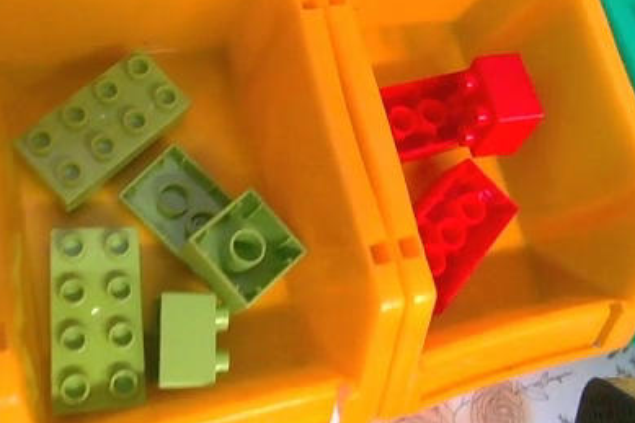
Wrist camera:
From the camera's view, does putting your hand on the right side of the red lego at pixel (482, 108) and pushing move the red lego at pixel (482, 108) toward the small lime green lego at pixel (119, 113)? yes
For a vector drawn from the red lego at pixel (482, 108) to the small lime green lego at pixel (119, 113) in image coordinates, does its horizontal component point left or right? left
